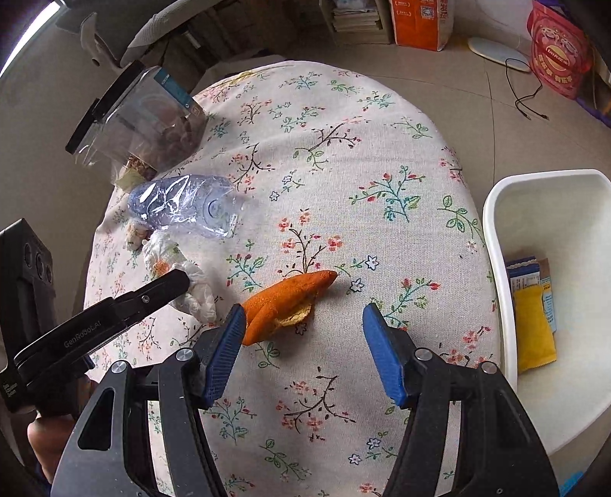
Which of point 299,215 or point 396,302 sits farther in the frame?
point 299,215

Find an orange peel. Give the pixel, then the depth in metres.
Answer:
(287,301), 0.149 metres

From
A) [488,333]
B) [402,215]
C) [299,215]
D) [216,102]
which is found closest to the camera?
[488,333]

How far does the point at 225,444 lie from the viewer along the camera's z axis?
14.2cm

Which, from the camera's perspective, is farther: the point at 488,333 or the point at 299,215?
the point at 299,215

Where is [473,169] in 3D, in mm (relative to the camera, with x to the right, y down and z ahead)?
(360, -170, 396)

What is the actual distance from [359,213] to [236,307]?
10.6 centimetres

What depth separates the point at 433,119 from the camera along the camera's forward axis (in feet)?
1.54

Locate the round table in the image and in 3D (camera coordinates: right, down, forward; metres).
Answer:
[344, 153], at (0.033, -0.080, 0.187)

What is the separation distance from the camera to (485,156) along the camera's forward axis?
15.38 inches

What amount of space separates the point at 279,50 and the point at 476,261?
4.245ft

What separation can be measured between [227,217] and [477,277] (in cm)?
20.3

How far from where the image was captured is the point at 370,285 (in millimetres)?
148

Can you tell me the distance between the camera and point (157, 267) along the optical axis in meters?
0.16

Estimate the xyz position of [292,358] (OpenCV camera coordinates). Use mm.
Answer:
(-9, 76, 152)

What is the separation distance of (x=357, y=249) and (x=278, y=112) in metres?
0.19

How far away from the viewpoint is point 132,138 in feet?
0.78

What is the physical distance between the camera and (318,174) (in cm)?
19.1

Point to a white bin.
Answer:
(552, 291)

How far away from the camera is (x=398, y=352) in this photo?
0.08m
